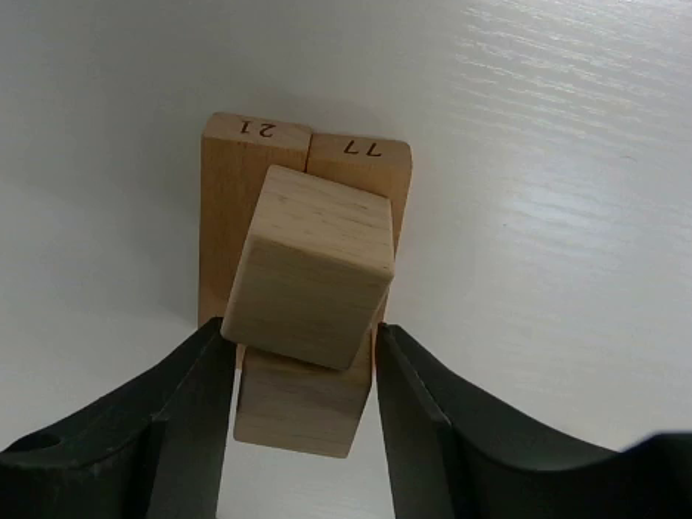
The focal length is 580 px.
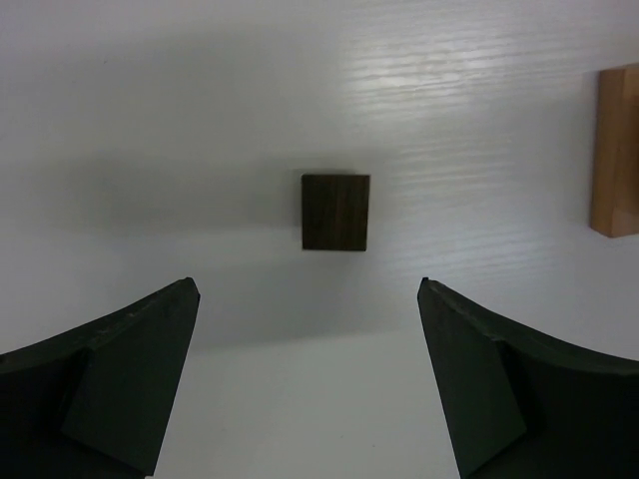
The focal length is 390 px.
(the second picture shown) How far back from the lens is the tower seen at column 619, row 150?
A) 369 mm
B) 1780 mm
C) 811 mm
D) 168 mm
D) 168 mm
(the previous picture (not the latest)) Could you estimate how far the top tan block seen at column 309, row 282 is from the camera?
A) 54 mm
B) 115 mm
B) 115 mm
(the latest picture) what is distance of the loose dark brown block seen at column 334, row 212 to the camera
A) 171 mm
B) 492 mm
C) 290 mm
A) 171 mm
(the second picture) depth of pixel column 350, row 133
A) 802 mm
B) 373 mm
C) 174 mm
C) 174 mm
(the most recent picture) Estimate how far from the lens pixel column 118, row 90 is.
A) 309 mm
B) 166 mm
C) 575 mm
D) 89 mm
B) 166 mm
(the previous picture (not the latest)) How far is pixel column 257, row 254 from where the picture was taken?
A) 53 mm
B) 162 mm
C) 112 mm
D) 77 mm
C) 112 mm
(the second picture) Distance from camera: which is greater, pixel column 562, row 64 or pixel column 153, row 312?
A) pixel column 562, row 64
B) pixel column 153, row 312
A) pixel column 562, row 64
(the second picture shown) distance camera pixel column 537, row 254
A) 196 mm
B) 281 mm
A) 196 mm
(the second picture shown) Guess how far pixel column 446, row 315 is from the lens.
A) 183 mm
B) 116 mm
B) 116 mm
